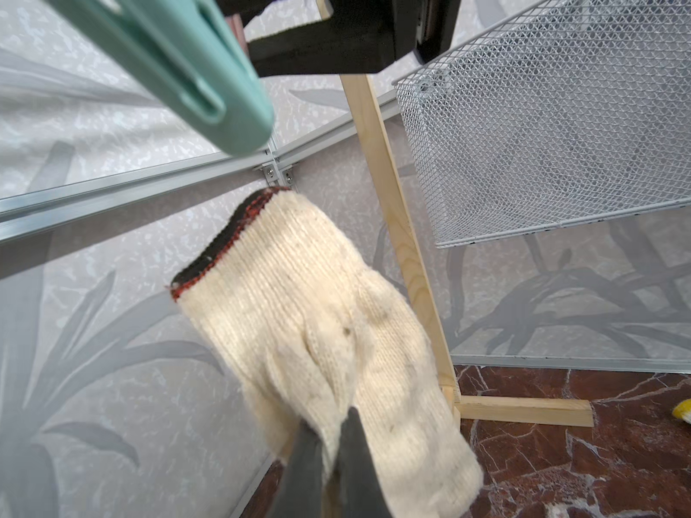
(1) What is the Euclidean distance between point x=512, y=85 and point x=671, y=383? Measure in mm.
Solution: 352 mm
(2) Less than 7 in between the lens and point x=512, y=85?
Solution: No
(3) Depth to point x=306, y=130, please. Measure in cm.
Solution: 48.8 cm
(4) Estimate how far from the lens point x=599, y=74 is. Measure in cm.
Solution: 31.3 cm
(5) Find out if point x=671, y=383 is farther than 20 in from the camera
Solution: No
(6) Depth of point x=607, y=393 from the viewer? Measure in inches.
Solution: 13.5 in
